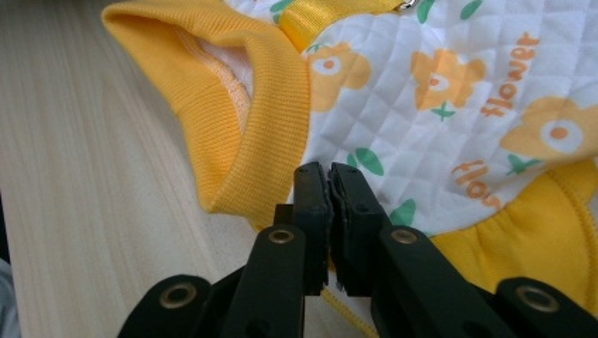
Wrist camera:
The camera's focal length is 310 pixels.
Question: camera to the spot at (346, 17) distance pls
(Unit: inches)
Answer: 3.9 in

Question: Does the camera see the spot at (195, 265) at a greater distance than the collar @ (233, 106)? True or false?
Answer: true

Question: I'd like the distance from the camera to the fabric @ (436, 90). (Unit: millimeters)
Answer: 99 mm

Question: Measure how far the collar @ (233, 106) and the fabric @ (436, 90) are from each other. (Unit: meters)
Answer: 0.066 m

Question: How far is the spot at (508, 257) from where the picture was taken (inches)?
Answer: 3.4 in

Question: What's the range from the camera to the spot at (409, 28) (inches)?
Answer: 4.0 in

